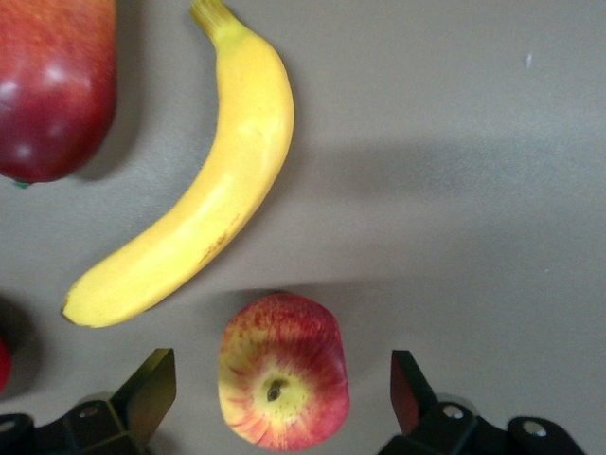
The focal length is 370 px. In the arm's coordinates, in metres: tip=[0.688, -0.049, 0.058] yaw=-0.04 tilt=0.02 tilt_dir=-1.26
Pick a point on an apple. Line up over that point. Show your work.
Apple: at (284, 372)
Where the gripper would land: (283, 369)
Offset right in the picture: about 0.000 m
Offset up in the picture: about -0.001 m
Picture right, in the arm's axes = (cos(yaw), sin(yaw)) = (cos(-0.04), sin(-0.04)) = (0.999, -0.040)
Picture up, in the arm's axes = (-sin(yaw), cos(yaw)) = (0.040, 0.999)
Move = offset right * picture right + offset up * picture up = 0.000 * (0.999, -0.040) + (-0.001) * (0.040, 0.999) = (0.000, -0.001) m
New position = tip + move = (0.688, -0.049) + (0.000, -0.001) = (0.688, -0.050) m
Length of the move = sqrt(0.000^2 + (-0.001)^2) = 0.001 m
Lined up to begin with (within 0.02 m)? 0.001 < 0.02, so yes
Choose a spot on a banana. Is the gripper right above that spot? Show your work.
Banana: at (204, 199)
Where the gripper would land: (283, 369)
Offset right in the picture: about -0.038 m
Offset up in the picture: about 0.077 m
Picture right, in the arm's axes = (cos(yaw), sin(yaw)) = (cos(-0.04), sin(-0.04)) = (0.999, -0.040)
Picture up, in the arm's axes = (-sin(yaw), cos(yaw)) = (0.040, 0.999)
Move = offset right * picture right + offset up * picture up = -0.038 * (0.999, -0.040) + 0.077 * (0.040, 0.999) = (-0.035, 0.078) m
New position = tip + move = (0.688, -0.049) + (-0.035, 0.078) = (0.653, 0.029) m
Length of the move = sqrt((-0.035)^2 + 0.078^2) = 0.085 m
Lined up (within 0.02 m)? 0.085 >= 0.02, so no
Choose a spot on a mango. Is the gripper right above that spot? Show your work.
Mango: at (53, 85)
Where the gripper would land: (283, 369)
Offset right in the picture: about -0.097 m
Offset up in the picture: about 0.128 m
Picture right, in the arm's axes = (cos(yaw), sin(yaw)) = (cos(-0.04), sin(-0.04)) = (0.999, -0.040)
Picture up, in the arm's axes = (-sin(yaw), cos(yaw)) = (0.040, 0.999)
Move = offset right * picture right + offset up * picture up = -0.097 * (0.999, -0.040) + 0.128 * (0.040, 0.999) = (-0.092, 0.132) m
New position = tip + move = (0.688, -0.049) + (-0.092, 0.132) = (0.596, 0.083) m
Length of the move = sqrt((-0.092)^2 + 0.132^2) = 0.161 m
Lined up (within 0.02 m)? 0.161 >= 0.02, so no
